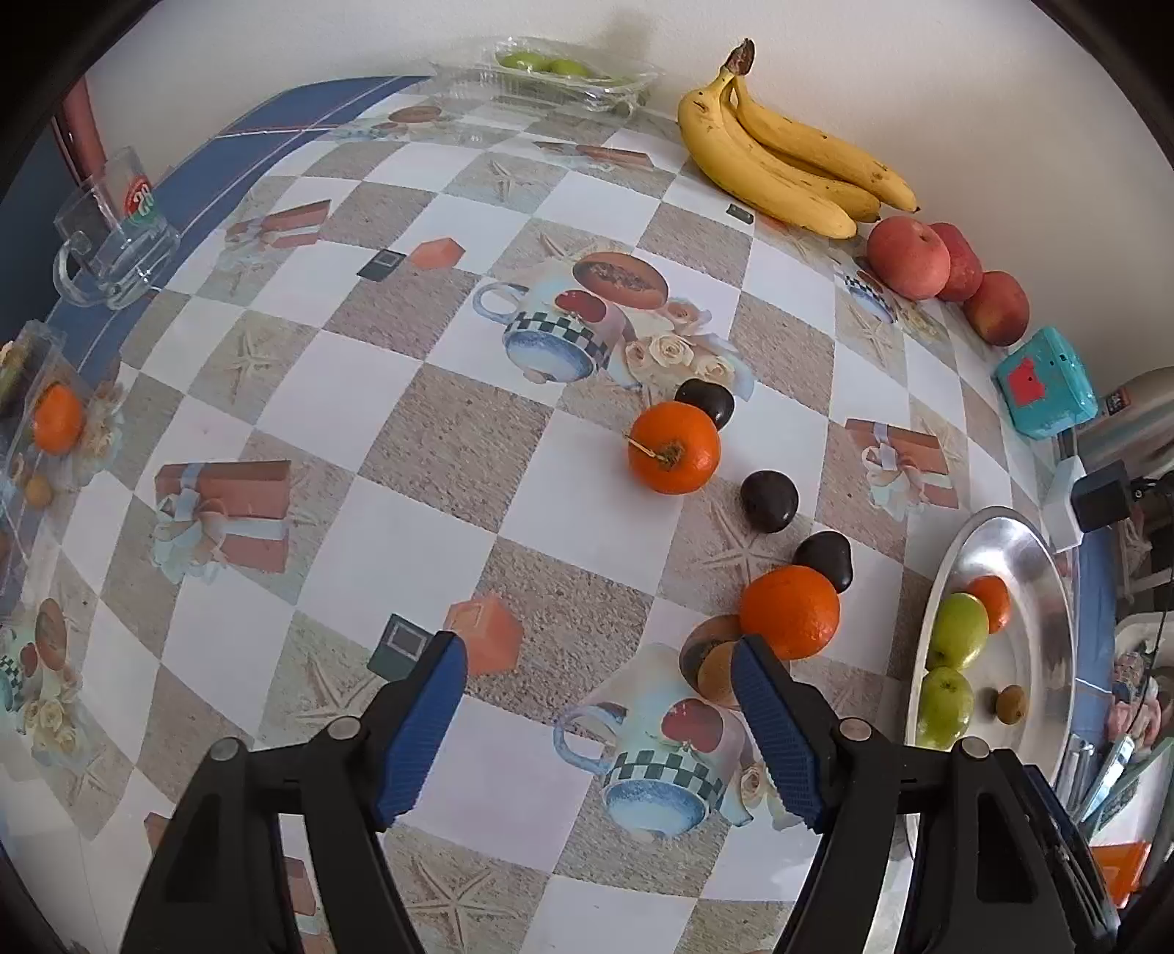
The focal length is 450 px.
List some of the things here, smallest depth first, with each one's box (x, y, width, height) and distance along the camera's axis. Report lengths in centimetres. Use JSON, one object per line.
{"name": "green fruit", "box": [916, 667, 58, 83], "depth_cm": 14.5}
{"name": "orange fruit", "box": [739, 565, 101, 95], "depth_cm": 15.1}
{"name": "green fruit", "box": [926, 593, 63, 77], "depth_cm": 16.3}
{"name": "orange fruit", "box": [628, 401, 93, 94], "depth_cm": 16.3}
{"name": "red peach", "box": [867, 216, 84, 84], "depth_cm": 24.0}
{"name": "yellow banana bunch", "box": [678, 40, 178, 198], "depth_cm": 25.7}
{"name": "yellow banana bunch", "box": [721, 84, 159, 138], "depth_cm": 26.1}

